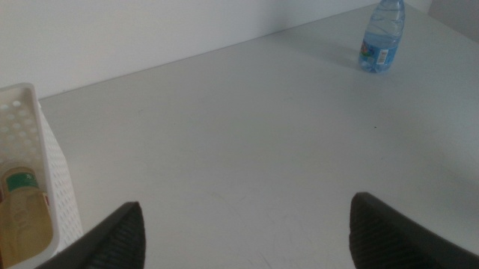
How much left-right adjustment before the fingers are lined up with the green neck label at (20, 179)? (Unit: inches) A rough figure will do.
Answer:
Close to 11 inches left.
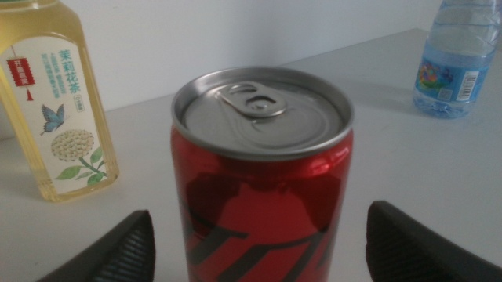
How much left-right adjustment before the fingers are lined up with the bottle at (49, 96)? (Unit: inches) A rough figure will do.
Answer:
Close to 5 inches left.
